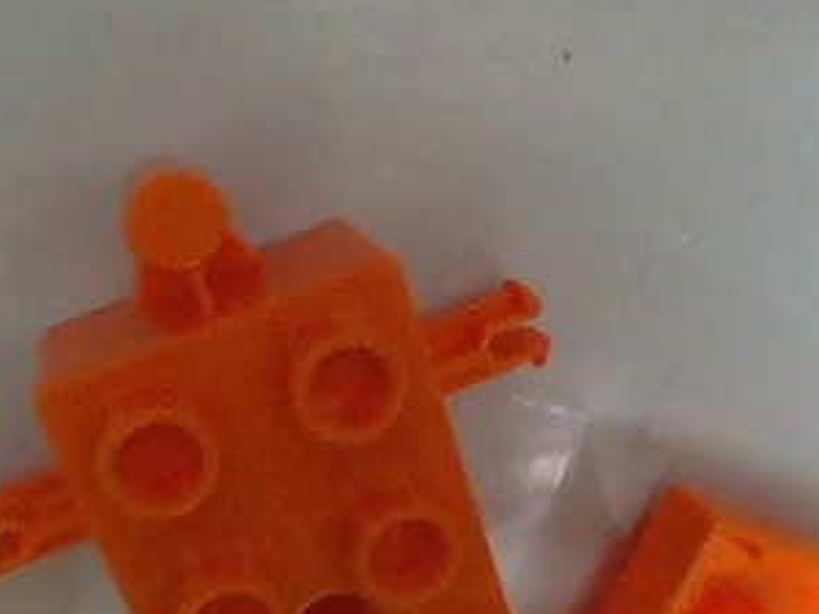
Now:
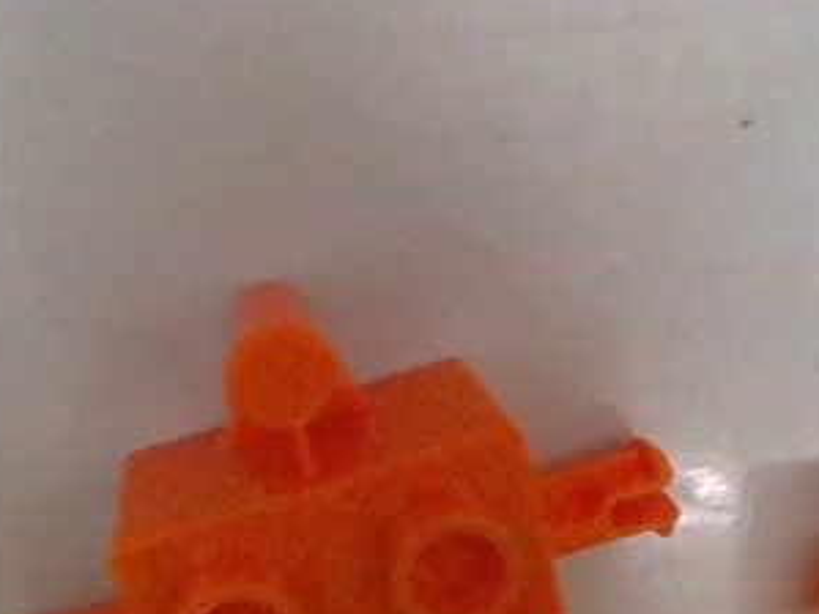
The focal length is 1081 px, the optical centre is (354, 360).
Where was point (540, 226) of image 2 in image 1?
[387, 148]
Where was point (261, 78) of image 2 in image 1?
[128, 7]
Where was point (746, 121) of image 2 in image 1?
[567, 55]
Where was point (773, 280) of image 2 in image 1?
[596, 199]
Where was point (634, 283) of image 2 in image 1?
[472, 201]
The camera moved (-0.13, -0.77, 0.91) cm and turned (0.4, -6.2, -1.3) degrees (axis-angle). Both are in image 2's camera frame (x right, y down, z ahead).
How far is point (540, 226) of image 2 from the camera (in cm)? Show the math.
Same point in image 1: (387, 148)
Lens distortion: small
With the camera's turn undone = (387, 148) rotated by (-0.4, 6.2, 1.3) degrees = (510, 156)
Shift in y = 156 - 226 = -70 px
Pixels from centre = 156 - 360 = -204 px
Depth = (focal length * move down - pixels from centre * move ahead) / shift = (1081 * (-0.77) - (-204) * 0.91) / (-70) = (-832.37 - (-185.64)) / (-70) = -646.73 / (-70) = 9.2 cm
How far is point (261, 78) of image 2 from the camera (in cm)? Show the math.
Same point in image 1: (128, 7)
Lens distortion: small
With the camera's turn undone = (128, 7) rotated by (-0.4, 6.2, 1.3) degrees = (256, 17)
Shift in y = 17 - 78 = -61 px
Pixels from centre = 17 - 360 = -343 px
Depth = (focal length * move down - pixels from centre * move ahead) / shift = (1081 * (-0.77) - (-343) * 0.91) / (-61) = (-832.37 - (-312.13)) / (-61) = -520.24 / (-61) = 8.5 cm
